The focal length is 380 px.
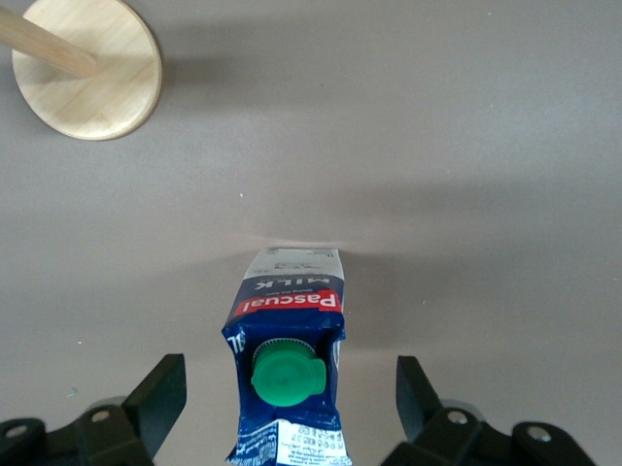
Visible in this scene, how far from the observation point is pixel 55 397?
0.40 m

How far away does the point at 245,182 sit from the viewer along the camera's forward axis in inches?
14.00

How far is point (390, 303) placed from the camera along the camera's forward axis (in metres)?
0.38

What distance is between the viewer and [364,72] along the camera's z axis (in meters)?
0.34

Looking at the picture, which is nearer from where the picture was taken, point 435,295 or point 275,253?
point 275,253

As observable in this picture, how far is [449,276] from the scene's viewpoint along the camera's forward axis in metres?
0.38

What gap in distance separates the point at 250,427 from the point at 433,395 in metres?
0.11

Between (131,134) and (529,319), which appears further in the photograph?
(529,319)

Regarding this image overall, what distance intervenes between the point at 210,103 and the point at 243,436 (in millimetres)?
277

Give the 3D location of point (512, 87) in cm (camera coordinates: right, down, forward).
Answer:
(18.3, -13.8, 34.4)

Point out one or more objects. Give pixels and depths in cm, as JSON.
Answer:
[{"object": "milk", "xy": [287, 380], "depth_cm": 18.0}]

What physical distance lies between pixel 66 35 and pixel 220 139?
152 mm

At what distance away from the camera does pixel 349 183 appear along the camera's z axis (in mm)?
358

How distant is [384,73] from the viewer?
1.115 ft

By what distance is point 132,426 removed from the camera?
103 mm

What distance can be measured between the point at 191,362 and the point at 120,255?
5.14 inches

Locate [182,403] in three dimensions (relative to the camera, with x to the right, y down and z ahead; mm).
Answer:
(-53, 67, 151)

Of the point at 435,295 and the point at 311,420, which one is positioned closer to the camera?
the point at 311,420
